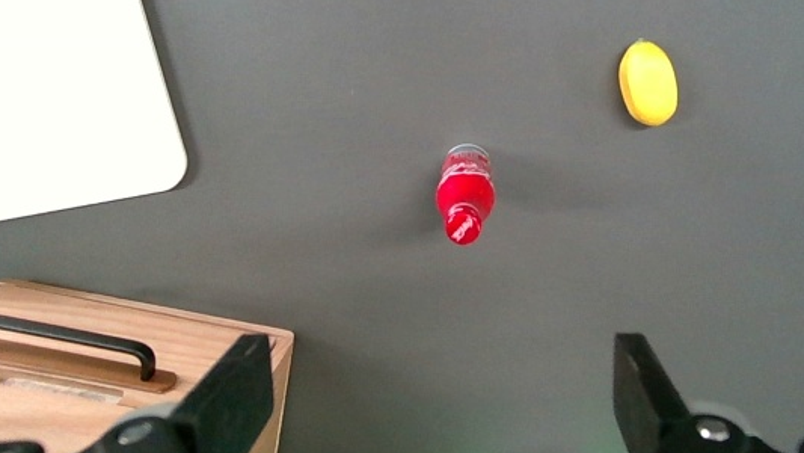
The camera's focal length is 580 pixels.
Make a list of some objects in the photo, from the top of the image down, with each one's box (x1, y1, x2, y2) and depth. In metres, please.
1. yellow lemon: [618, 39, 677, 127]; 0.560 m
2. red bottle: [436, 143, 495, 246]; 0.458 m

